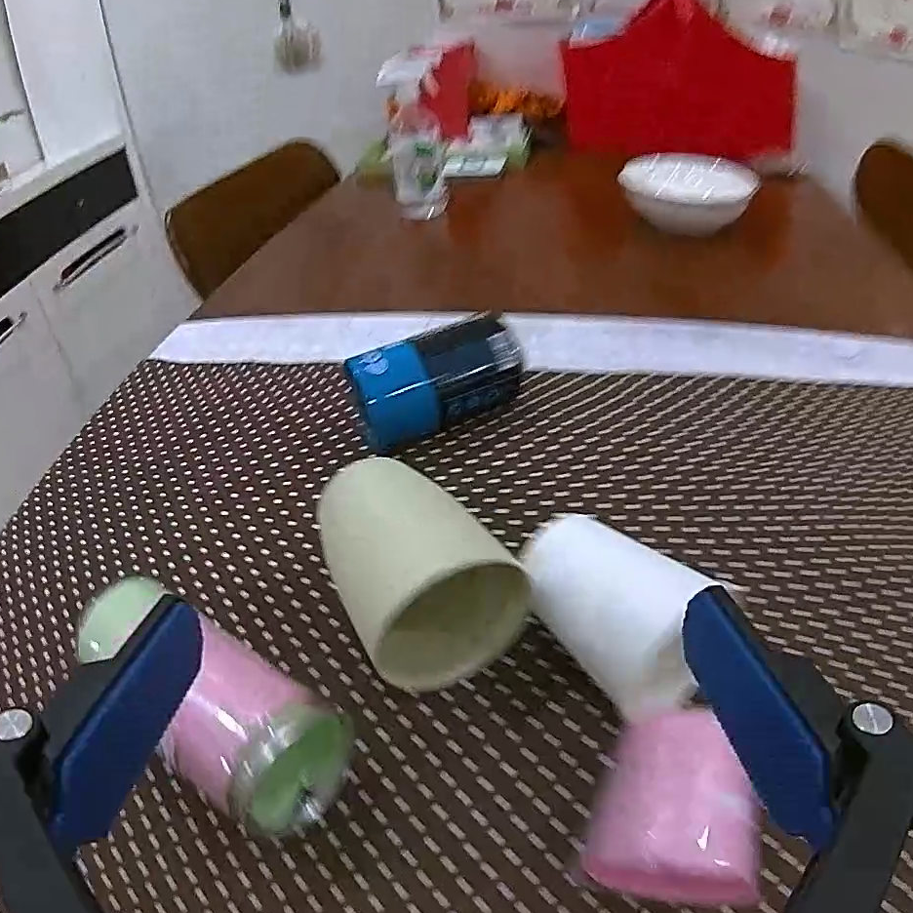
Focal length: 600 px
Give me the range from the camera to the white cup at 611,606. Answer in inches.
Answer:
9.3 in
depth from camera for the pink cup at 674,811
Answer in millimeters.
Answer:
166 mm
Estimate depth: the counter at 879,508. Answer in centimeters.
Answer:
31.3 cm
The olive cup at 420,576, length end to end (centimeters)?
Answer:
12.4 cm
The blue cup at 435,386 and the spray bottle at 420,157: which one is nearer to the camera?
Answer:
The blue cup
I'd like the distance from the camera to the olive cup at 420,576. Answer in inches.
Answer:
9.4 in
